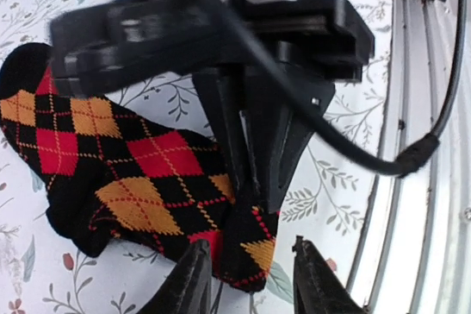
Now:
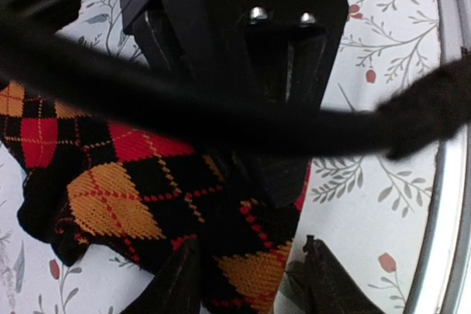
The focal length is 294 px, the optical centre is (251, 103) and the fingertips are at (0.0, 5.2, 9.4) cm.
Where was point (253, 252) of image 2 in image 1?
[256, 241]
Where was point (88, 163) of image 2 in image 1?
[113, 175]
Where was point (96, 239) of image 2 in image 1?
[132, 233]
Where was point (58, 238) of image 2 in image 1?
[88, 234]
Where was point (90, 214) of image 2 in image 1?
[129, 214]
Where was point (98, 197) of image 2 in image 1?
[133, 202]
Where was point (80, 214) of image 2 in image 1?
[121, 214]
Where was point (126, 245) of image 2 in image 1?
[154, 238]
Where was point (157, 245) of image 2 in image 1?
[176, 239]
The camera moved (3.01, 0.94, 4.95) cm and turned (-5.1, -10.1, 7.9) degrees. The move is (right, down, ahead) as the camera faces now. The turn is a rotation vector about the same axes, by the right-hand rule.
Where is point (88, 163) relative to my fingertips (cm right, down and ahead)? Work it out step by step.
In image 1: (113, 175)
Lens distortion: large, but it has little effect on this depth
With the camera's turn undone = (113, 175) rotated by (5.1, 10.1, -7.9) degrees = (182, 158)
Shift in x = 182 - 88 = 94 px
Pixels from centre = 182 - 251 = -69 px
Depth = (focal length × move right - pixels from centre × move ahead) / shift = (294 × 3.01 - (-69) × 4.95) / 94 = (884.94 - (-341.55)) / 94 = 1226.49 / 94 = 13.0 cm
Right of the camera ≈ -8.1 cm
Down from the camera ≈ 3.0 cm
From the fingertips = (right, down, depth) - fingertips = (-8.1, 3.0, 13.0) - (0.0, 5.2, 9.4) = (-8.1, -2.2, 3.6) cm
Is that point where the fingertips would close? no
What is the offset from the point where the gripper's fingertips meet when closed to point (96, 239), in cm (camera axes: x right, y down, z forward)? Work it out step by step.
In image 1: (132, 233)
Lens distortion: too large to triangulate
Depth ≈ 9.8 cm
Right of the camera ≈ -6.2 cm
Down from the camera ≈ 5.4 cm
From the fingertips = (right, down, depth) - fingertips = (-6.2, 5.4, 9.8) - (0.0, 5.2, 9.4) = (-6.2, 0.2, 0.4) cm
Is that point where the fingertips would close? no
